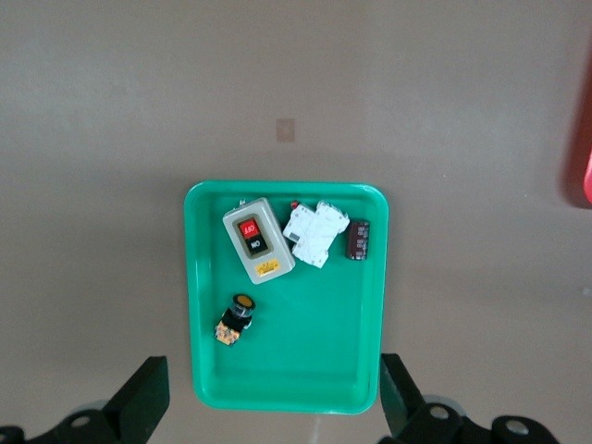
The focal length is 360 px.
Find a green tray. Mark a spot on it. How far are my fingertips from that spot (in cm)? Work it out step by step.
Where the fingertips would meet: at (276, 361), depth ≈ 16.4 cm
Green tray: at (307, 355), depth ≈ 52.8 cm
Forward = object depth - fingertip depth = 52.8 - 16.4 = 36.4 cm
Right of the fingertips ≈ 2.3 cm
Down from the fingertips ≈ 12.9 cm
Total distance = sqrt(forward^2 + right^2 + down^2) = sqrt(36.4^2 + 2.3^2 + 12.9^2) = 38.7 cm
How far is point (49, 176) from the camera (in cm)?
49.2
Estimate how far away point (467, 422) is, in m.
0.104
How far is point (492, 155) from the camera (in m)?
0.461
